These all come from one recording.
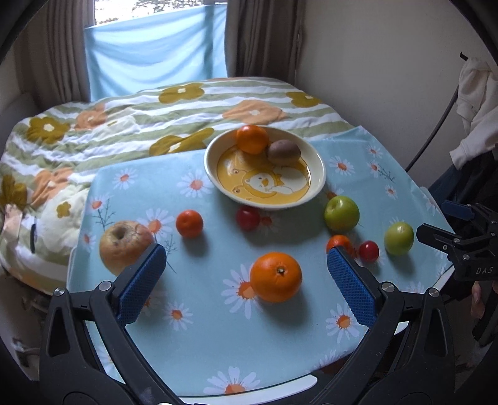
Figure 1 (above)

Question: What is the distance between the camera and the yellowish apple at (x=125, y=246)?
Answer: Roughly 0.163 metres from the viewpoint.

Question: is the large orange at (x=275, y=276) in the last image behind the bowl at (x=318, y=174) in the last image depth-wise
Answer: No.

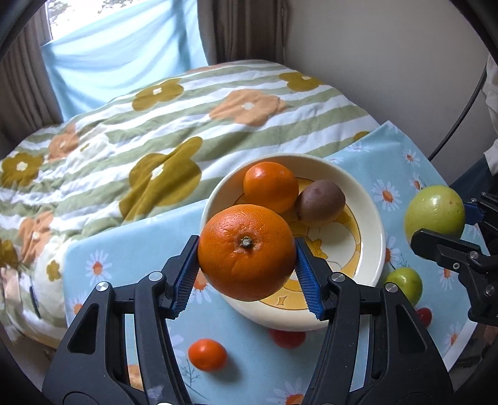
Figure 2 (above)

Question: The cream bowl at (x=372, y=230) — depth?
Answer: The cream bowl at (x=372, y=230) sits about 0.185 metres away.

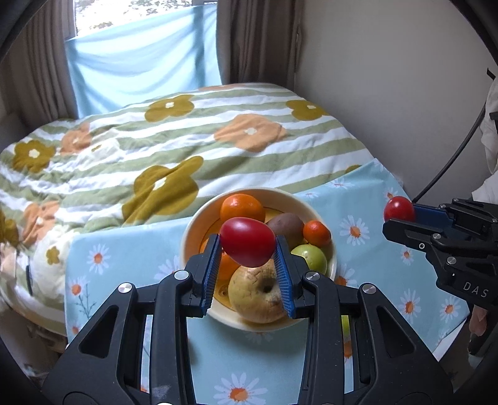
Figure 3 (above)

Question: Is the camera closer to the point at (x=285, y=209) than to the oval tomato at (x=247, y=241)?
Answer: No.

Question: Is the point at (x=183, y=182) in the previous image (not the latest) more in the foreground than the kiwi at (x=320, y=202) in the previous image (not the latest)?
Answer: No.

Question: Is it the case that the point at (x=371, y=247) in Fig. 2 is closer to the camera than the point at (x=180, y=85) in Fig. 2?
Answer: Yes.

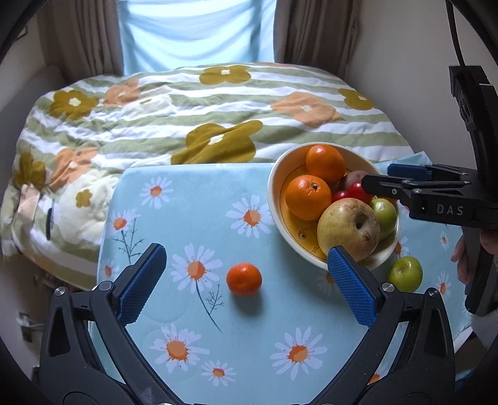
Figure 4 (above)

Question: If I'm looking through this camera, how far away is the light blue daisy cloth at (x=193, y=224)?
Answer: The camera is 0.236 metres from the light blue daisy cloth at (x=193, y=224).

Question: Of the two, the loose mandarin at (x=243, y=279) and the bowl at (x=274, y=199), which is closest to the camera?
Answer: The closer one is the loose mandarin.

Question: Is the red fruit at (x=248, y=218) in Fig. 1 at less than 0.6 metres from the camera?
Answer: Yes.

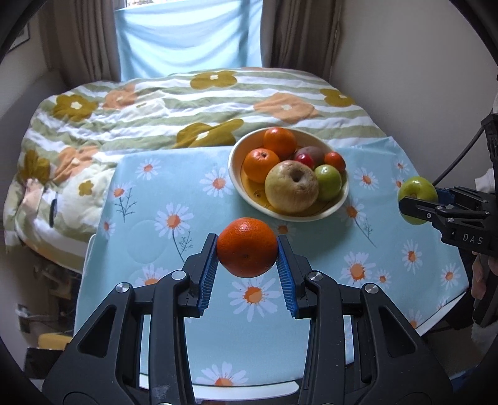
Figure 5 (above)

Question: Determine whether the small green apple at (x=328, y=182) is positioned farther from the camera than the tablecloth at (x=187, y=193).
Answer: No.

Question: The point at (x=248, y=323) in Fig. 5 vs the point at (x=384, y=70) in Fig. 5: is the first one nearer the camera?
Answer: Yes.

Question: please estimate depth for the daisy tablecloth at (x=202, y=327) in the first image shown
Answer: Looks like 0.170 metres.

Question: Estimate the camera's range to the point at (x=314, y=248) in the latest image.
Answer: Depth: 0.252 metres.

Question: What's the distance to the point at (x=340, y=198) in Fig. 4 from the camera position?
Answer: I'd estimate 0.221 metres.

